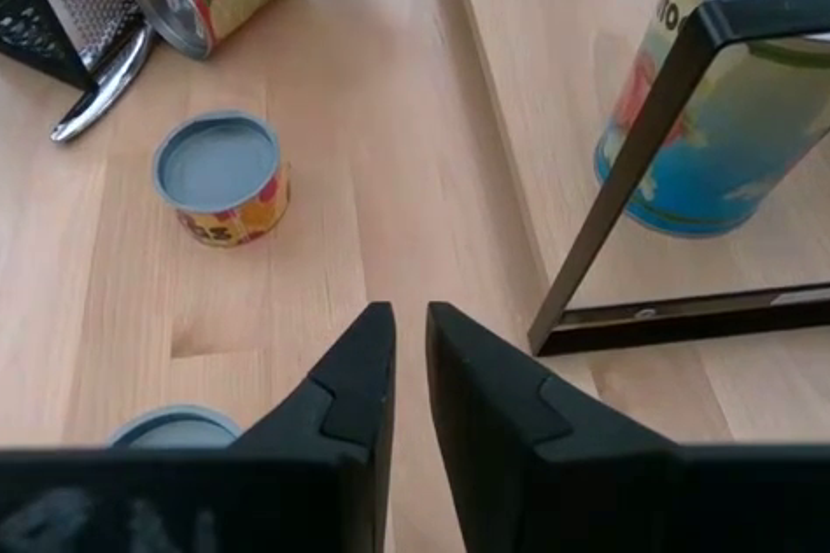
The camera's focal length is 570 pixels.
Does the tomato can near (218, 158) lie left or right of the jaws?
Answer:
left
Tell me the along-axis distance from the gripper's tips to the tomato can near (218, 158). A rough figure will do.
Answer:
192 mm
